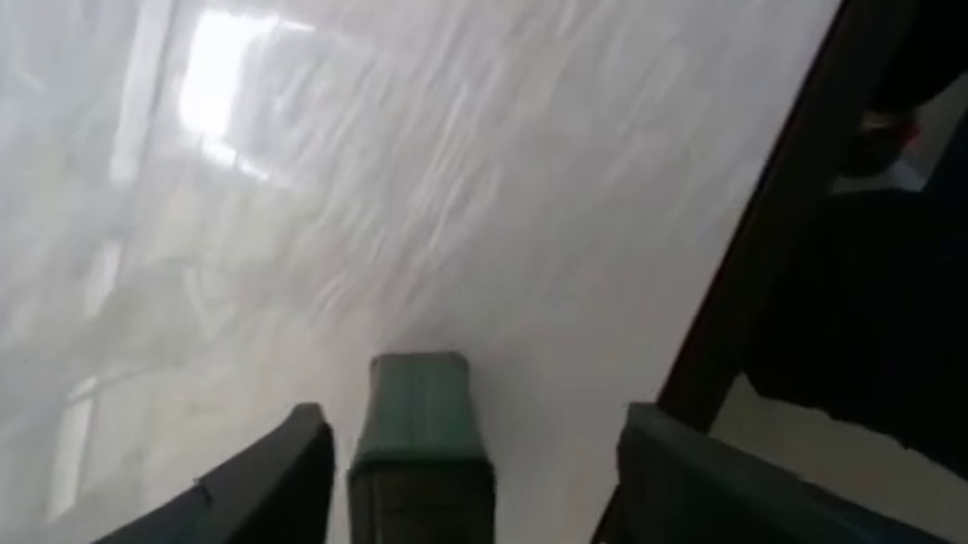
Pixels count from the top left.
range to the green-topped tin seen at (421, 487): 134 mm
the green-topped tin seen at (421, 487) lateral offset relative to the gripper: 9 mm left
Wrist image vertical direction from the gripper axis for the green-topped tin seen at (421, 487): Down
